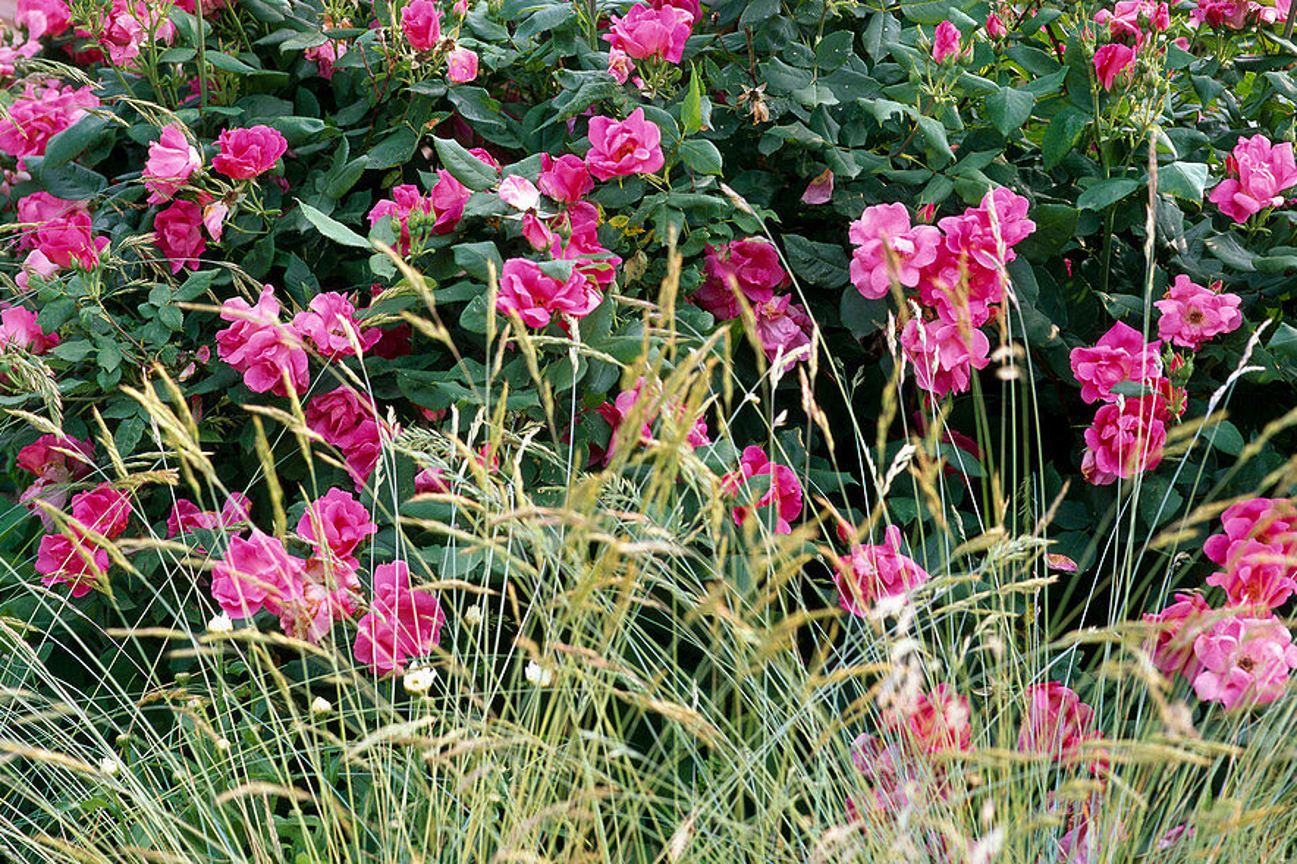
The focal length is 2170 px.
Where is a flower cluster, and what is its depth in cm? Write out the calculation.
Location: (1247, 612)
Endpoints: (1209, 700), (1278, 498)
Apparent size = sqrt((1278 - 1209)^2 + (700 - 498)^2) = 213 px
Actual size ≈ 13.9 cm
Depth = focal length * actual size / apparent size = 2170 * 13.9 / 213 = 141.6 cm
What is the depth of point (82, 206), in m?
1.81
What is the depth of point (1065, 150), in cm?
162.8
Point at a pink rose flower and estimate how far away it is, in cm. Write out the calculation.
Location: (396, 622)
Endpoints: (383, 675), (405, 562)
Apparent size = sqrt((405 - 383)^2 + (675 - 562)^2) = 115 px
Actual size ≈ 7.7 cm
Depth = focal length * actual size / apparent size = 2170 * 7.7 / 115 = 145.3 cm
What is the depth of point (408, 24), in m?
1.67
